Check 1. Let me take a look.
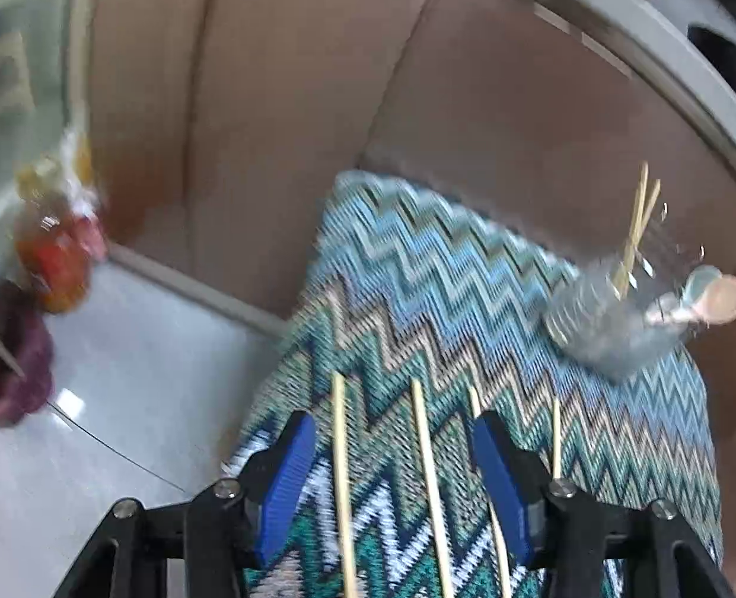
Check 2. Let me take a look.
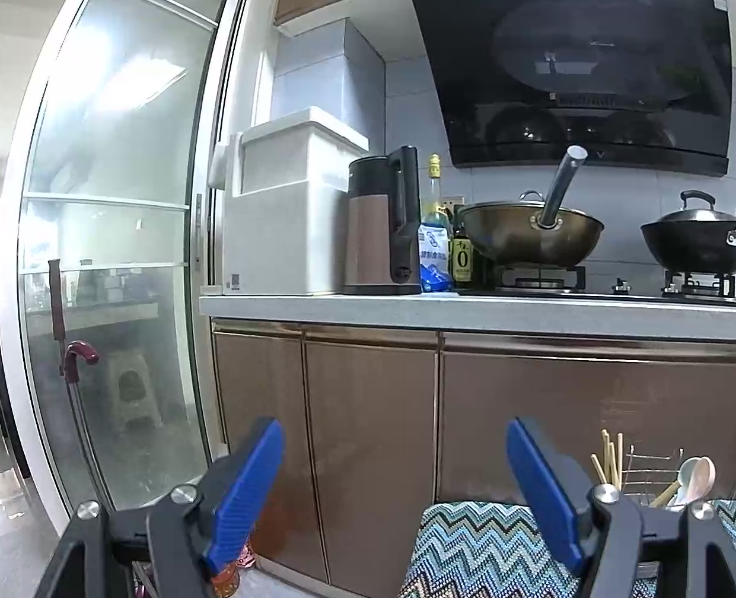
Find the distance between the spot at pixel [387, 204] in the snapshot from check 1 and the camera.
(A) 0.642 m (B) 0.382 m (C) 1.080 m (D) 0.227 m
B
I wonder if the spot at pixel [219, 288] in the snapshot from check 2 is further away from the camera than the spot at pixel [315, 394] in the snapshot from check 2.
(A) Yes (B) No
A
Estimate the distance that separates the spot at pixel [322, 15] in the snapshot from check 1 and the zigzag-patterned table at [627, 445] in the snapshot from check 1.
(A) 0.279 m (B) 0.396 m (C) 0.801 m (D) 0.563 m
D
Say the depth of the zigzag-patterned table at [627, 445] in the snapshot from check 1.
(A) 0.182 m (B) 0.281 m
B
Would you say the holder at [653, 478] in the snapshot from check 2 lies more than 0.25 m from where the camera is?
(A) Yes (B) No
A
